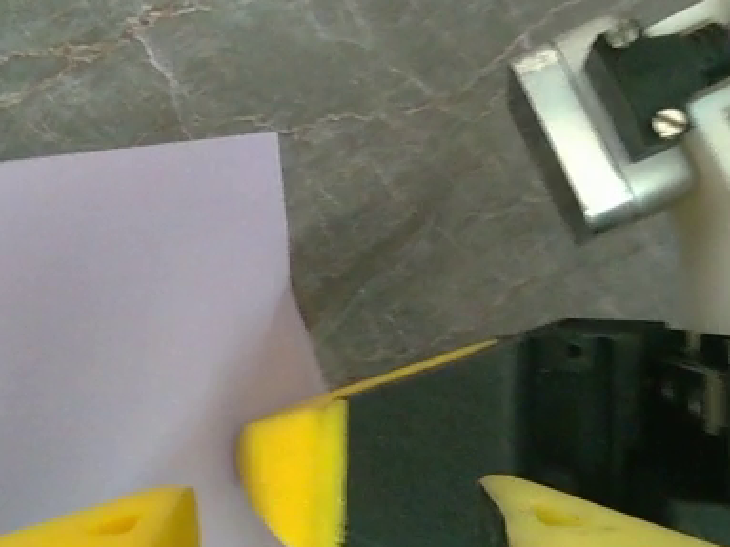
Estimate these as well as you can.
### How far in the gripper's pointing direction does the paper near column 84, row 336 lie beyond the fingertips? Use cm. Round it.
To be level with the paper near column 84, row 336, the gripper must still advance 7 cm.

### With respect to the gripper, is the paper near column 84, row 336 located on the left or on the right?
To reach the paper near column 84, row 336, the hand has to go left.

